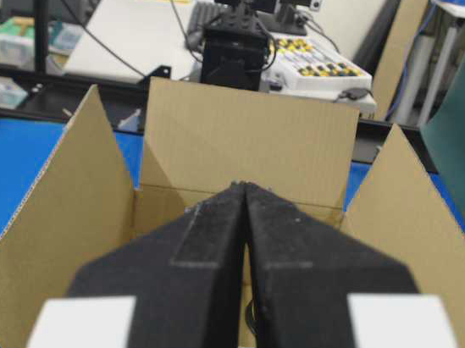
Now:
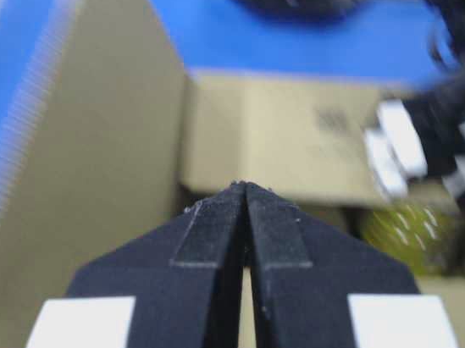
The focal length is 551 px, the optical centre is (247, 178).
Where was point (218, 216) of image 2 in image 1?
on the gripper
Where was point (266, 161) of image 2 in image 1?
hidden
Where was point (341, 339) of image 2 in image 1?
on the gripper
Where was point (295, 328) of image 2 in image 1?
on the gripper
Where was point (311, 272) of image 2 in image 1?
on the gripper
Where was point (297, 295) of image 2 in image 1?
on the gripper
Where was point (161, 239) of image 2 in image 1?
on the gripper
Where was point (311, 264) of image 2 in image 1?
on the gripper
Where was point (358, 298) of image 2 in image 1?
on the gripper
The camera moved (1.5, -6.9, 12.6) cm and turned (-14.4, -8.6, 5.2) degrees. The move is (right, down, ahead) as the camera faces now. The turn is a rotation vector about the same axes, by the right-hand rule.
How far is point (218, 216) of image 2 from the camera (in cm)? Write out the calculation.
In image 1: it moves with the camera, so can't triangulate
Estimated depth ~ 12.1 cm
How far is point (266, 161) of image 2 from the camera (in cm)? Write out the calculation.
In image 1: hidden, so can't triangulate
Estimated depth ~ 31.8 cm
